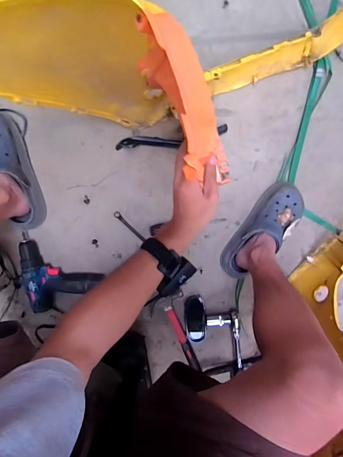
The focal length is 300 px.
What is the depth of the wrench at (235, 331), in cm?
79.5
